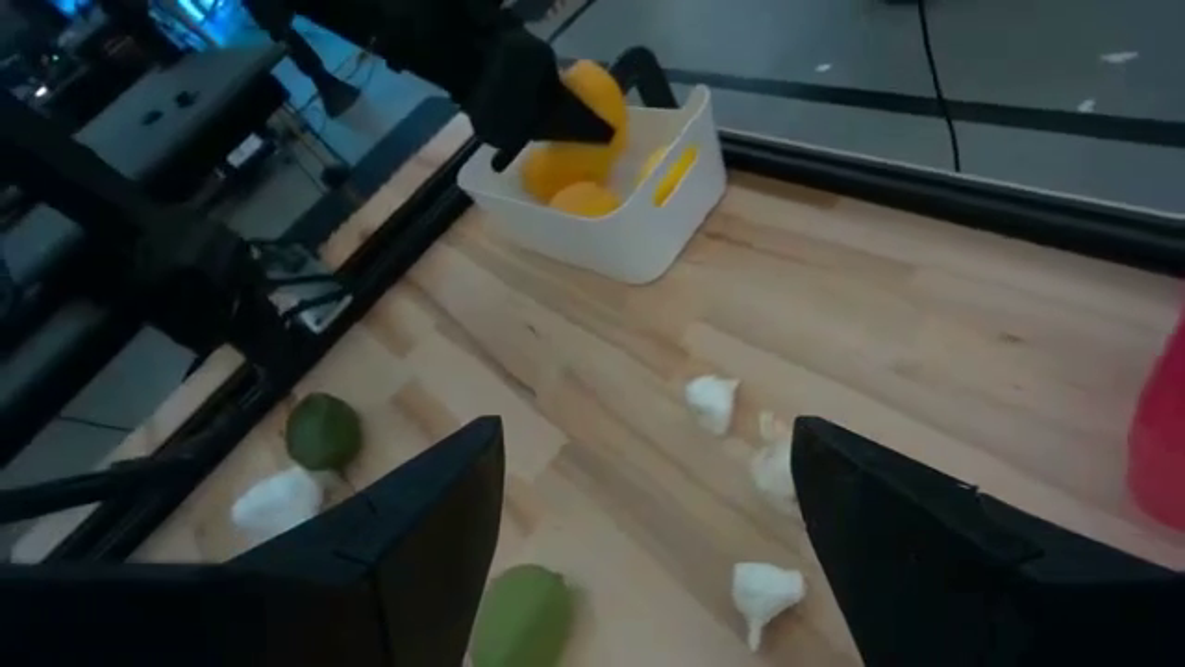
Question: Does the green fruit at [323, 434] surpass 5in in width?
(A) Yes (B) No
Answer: B

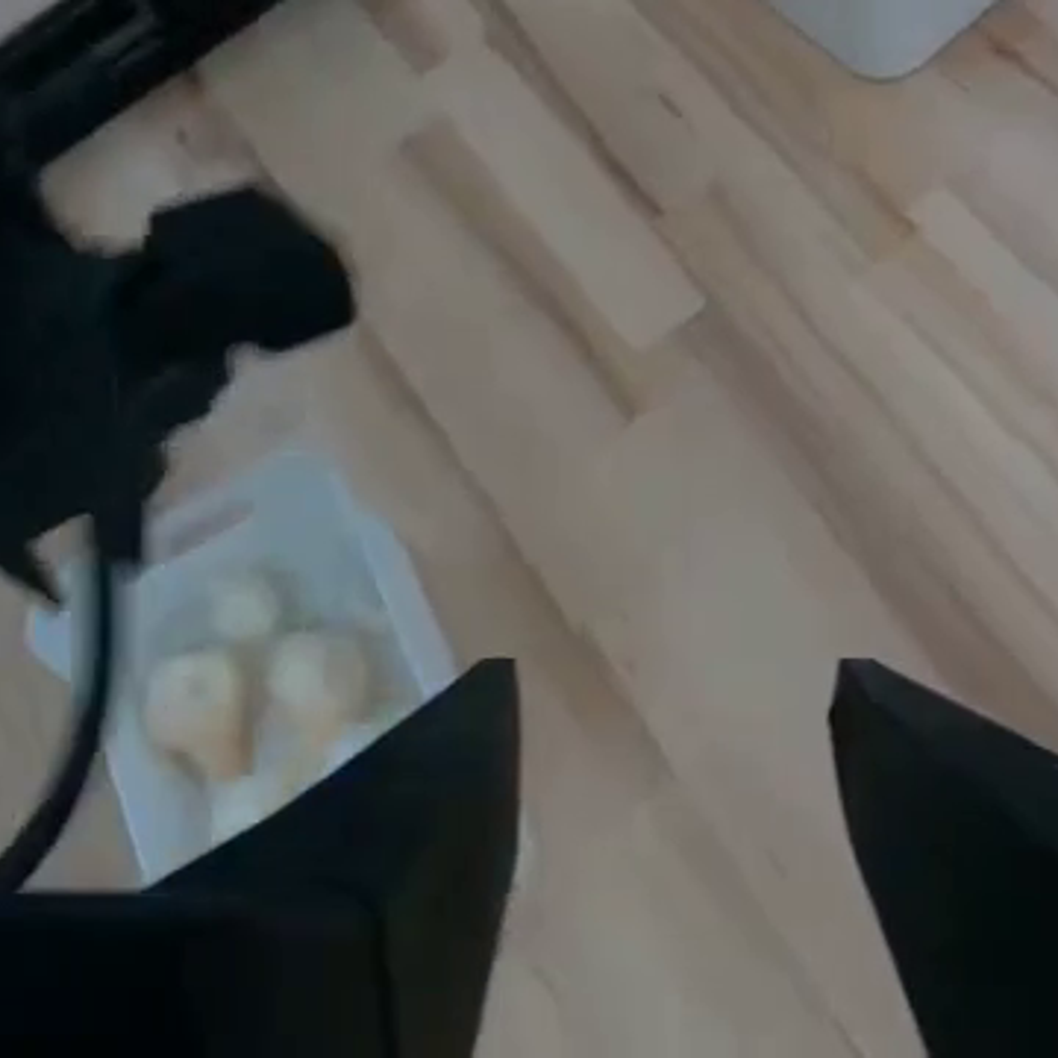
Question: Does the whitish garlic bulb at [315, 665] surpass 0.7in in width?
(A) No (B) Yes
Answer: B

